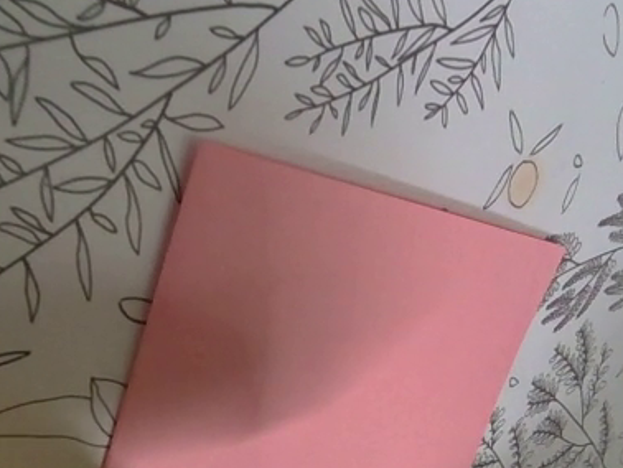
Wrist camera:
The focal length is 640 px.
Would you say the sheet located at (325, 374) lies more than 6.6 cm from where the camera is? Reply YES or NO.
YES
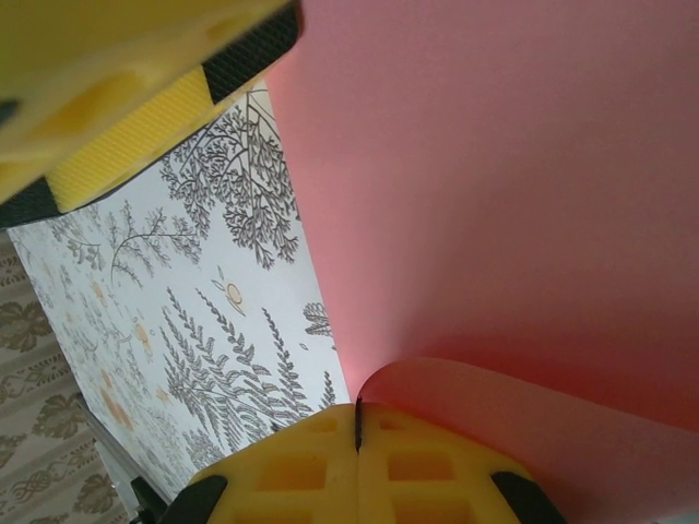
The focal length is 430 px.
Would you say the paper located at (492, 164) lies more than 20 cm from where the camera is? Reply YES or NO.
NO
